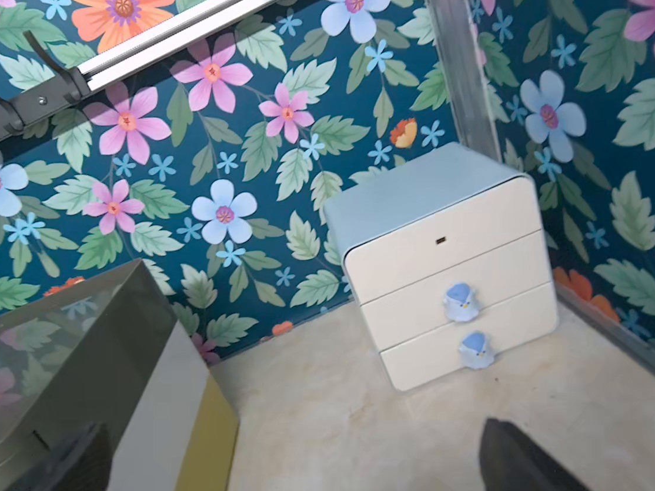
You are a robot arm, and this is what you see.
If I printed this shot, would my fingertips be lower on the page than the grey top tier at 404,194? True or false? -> true
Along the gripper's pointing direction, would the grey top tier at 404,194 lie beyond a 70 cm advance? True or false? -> false
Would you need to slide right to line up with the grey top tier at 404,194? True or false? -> true
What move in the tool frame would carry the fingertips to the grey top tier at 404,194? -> 11.7 cm right, then 6.8 cm down, then 30.2 cm forward
